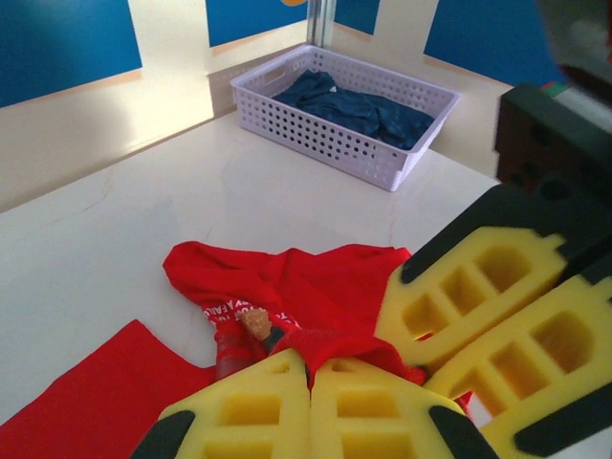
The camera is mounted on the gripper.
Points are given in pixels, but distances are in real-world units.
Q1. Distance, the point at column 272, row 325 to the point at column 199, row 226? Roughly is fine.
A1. 8in

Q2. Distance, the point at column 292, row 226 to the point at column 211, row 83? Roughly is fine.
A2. 13in

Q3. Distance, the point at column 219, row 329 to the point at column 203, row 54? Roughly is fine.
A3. 18in

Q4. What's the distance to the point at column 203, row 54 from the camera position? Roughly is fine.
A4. 24in

